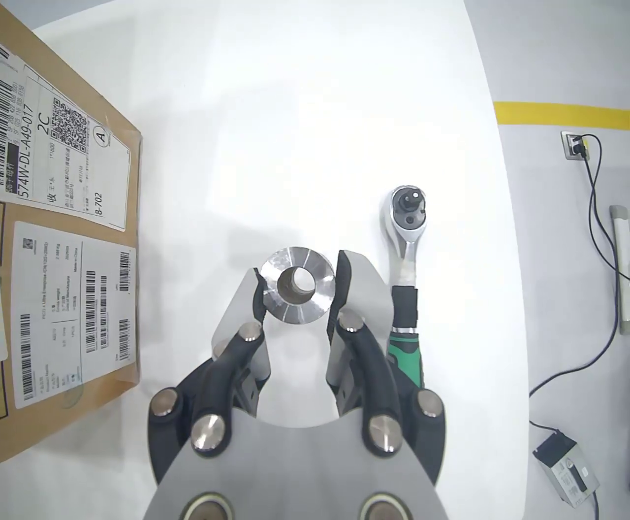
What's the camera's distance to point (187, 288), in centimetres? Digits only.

25.9

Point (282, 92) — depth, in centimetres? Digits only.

26.3

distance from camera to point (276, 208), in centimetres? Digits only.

25.9

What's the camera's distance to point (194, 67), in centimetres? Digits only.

26.8

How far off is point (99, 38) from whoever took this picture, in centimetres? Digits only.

27.3

